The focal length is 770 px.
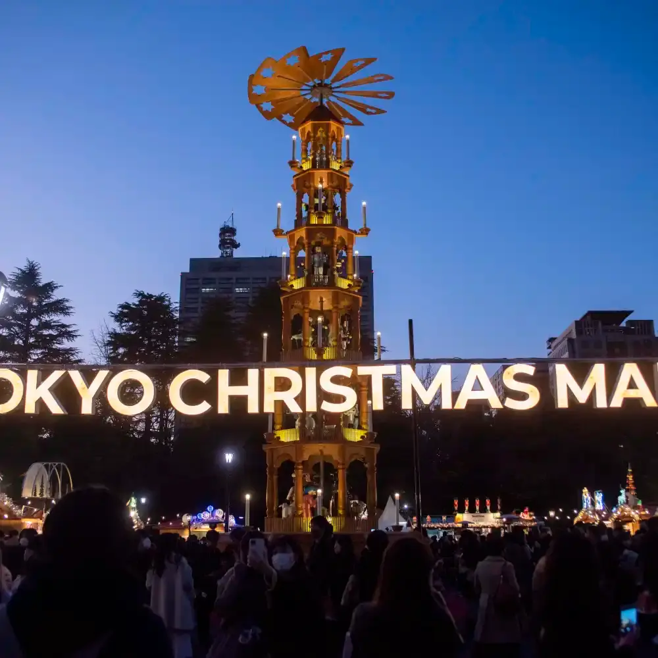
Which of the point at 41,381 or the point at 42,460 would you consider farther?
the point at 42,460

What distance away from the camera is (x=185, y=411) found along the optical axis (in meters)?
22.1

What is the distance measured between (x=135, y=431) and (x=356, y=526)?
35.6 m

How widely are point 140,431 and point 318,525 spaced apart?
170 ft

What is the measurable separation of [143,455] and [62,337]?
16331 millimetres

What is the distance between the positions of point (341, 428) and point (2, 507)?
45.4ft

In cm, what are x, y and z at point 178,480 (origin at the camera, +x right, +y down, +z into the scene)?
(-1036, 1041, 5278)

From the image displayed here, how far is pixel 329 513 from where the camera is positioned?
29.0 metres

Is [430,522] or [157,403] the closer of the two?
[430,522]

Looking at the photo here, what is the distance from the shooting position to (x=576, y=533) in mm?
4992

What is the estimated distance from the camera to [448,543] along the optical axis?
23.7 metres

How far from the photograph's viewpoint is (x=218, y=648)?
21.7 ft

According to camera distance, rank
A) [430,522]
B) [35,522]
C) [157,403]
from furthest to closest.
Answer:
[157,403], [430,522], [35,522]

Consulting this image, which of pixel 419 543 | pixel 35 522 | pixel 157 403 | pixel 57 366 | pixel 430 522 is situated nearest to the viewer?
pixel 419 543

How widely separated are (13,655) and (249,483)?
48.2 m

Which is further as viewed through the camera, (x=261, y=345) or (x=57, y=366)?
(x=261, y=345)

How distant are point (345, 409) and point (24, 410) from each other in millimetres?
9250

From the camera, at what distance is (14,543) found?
1477 centimetres

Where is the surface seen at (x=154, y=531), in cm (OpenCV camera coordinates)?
(-430, 501, 1891)

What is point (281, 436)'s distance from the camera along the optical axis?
29312mm

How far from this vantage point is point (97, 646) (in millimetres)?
2830

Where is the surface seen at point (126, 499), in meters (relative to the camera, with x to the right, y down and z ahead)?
(-13.64, 11.51, 51.62)

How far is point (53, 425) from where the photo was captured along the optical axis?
179 ft
